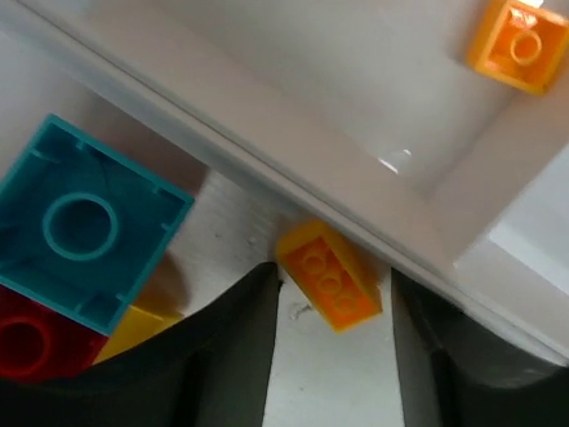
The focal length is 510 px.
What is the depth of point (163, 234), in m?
0.103
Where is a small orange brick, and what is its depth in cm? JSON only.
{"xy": [325, 266], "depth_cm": 13.4}
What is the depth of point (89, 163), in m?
0.099
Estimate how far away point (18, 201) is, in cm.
9.6
